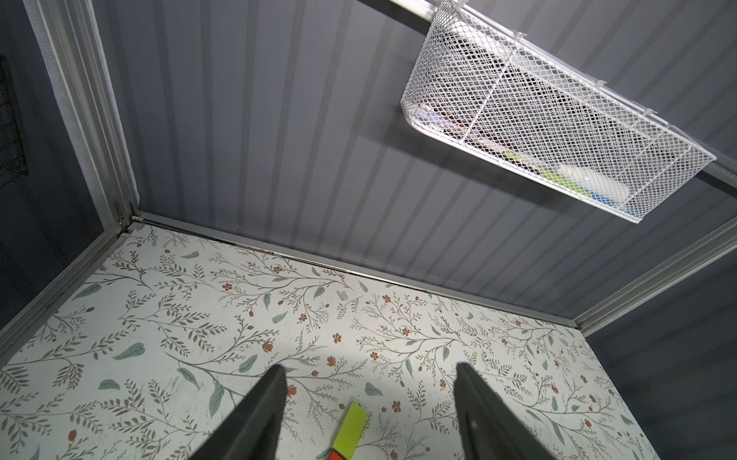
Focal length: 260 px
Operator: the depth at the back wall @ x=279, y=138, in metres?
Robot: approximately 0.44 m
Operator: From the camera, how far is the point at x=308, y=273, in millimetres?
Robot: approximately 539 mm
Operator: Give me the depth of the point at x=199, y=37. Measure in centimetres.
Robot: approximately 35 cm
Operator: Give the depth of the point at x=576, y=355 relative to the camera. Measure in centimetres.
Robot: approximately 66 cm
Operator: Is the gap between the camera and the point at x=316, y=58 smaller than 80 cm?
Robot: yes
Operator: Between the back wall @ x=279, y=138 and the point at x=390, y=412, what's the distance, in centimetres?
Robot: approximately 46 cm
